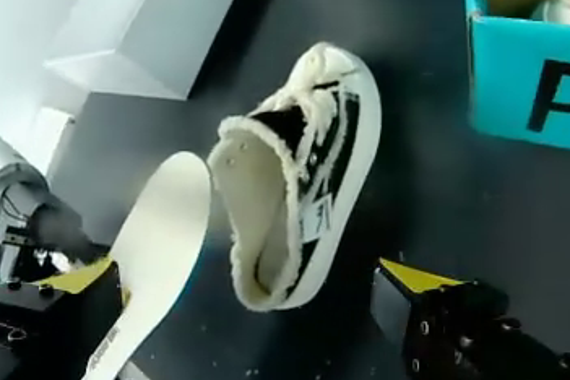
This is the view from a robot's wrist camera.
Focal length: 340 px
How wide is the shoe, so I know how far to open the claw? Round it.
0.13m
